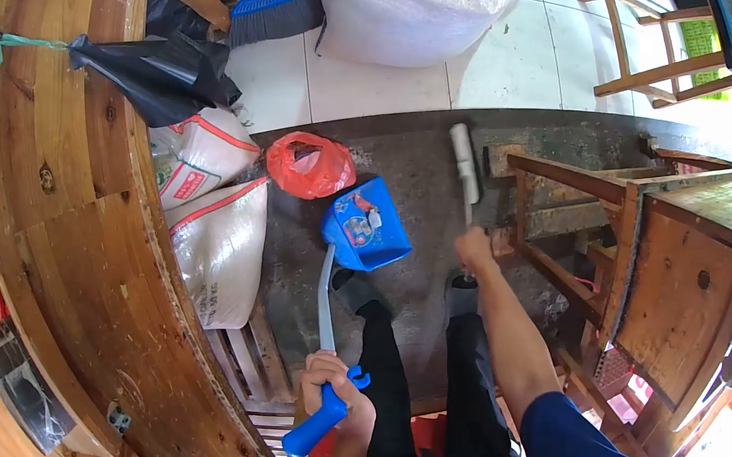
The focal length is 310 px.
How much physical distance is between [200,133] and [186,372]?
0.493 metres

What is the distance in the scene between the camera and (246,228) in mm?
718

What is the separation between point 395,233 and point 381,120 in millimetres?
351

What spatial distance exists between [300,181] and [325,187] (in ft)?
0.247

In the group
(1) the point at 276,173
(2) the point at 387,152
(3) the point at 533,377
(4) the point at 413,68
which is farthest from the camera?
(2) the point at 387,152

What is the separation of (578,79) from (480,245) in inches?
30.65

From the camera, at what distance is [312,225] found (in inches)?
37.12

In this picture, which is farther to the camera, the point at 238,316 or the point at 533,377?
the point at 238,316

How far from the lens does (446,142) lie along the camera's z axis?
0.886m

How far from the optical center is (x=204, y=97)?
439 millimetres

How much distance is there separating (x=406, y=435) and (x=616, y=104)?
126.9 cm

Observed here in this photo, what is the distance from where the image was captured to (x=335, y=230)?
0.878 metres

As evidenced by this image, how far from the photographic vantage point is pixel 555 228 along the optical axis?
79.1 centimetres

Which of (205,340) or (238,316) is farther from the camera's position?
(238,316)

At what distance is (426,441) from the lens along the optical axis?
2.329ft

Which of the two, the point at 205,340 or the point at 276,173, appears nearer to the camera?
the point at 205,340

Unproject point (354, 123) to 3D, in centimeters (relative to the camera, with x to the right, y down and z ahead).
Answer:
(-3.4, -30.3, 84.9)

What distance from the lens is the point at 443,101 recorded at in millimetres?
805

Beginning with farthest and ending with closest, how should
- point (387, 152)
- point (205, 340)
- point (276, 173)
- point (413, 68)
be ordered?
point (387, 152), point (413, 68), point (276, 173), point (205, 340)

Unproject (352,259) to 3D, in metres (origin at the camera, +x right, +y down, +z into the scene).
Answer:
(-0.040, 0.091, 0.884)

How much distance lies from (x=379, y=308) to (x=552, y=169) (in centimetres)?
63.4

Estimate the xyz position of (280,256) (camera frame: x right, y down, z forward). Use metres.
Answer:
(-0.286, 0.094, 0.994)

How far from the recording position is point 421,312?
3.462 feet
